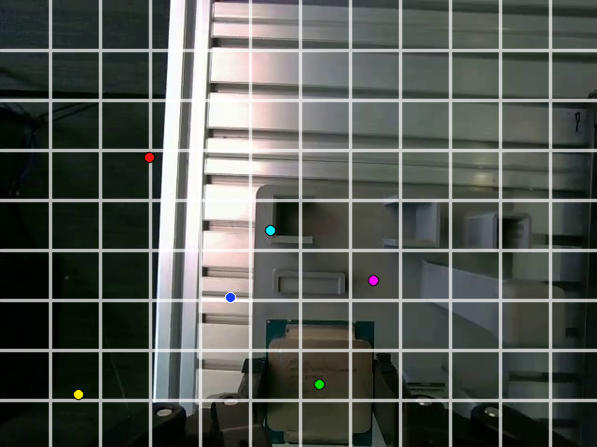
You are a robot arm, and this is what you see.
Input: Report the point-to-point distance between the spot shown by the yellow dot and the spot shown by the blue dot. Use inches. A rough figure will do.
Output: approx. 45 inches
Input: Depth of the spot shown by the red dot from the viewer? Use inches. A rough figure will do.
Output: approx. 46 inches
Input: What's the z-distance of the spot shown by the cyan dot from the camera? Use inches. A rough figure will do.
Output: approx. 11 inches
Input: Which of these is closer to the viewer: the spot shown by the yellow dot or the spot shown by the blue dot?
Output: the spot shown by the blue dot
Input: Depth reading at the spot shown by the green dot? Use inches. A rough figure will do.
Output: approx. 6 inches
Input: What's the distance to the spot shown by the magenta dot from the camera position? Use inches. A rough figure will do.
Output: approx. 12 inches
